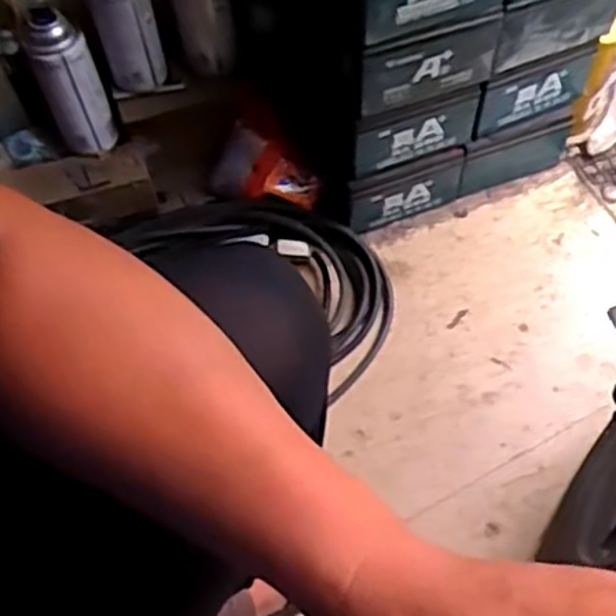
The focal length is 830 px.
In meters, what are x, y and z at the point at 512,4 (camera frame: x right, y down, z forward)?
(0.206, -0.303, 0.858)

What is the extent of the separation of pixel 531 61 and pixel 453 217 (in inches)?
8.70

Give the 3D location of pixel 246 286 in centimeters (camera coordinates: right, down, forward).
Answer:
(-3.1, -1.0, 43.5)

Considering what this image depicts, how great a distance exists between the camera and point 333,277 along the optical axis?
3.456ft

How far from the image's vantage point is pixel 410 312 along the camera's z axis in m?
1.02

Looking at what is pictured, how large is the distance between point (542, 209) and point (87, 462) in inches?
33.79

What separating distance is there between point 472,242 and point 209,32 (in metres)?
0.40

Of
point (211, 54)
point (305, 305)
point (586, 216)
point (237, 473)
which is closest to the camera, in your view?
point (237, 473)

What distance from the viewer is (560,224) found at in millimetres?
1084

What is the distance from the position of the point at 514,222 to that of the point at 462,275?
105mm

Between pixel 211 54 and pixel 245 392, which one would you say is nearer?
pixel 245 392

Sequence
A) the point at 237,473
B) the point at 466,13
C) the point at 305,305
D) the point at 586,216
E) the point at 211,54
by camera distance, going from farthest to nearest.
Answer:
the point at 586,216 → the point at 211,54 → the point at 466,13 → the point at 305,305 → the point at 237,473

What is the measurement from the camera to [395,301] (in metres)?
1.02

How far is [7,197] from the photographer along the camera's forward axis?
0.38 meters

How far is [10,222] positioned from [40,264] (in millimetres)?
24

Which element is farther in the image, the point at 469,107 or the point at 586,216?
the point at 586,216

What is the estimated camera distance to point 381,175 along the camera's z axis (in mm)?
998

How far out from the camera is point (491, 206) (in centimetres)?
108.8

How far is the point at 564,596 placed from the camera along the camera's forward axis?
241mm

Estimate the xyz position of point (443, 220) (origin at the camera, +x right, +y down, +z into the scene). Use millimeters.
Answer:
(176, -112, 1085)

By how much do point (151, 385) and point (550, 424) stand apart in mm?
710

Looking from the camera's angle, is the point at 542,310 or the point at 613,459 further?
the point at 542,310

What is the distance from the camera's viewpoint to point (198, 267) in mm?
438
